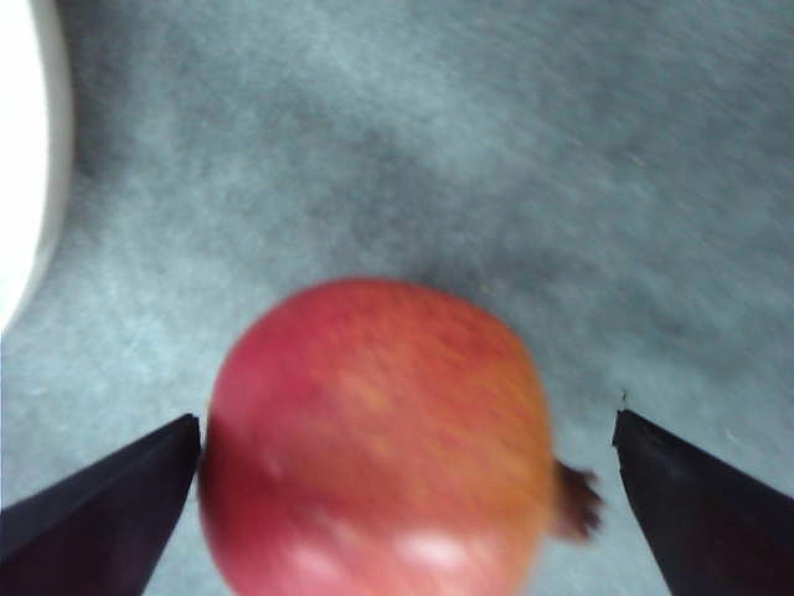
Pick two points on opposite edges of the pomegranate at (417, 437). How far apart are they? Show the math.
True size ≈ 6.8 cm
Endpoints: (206, 437), (551, 437)
Apparent size = 551 - 206 = 345 px
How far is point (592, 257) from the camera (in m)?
0.142
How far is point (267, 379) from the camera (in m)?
0.106
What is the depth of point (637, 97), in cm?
12.9
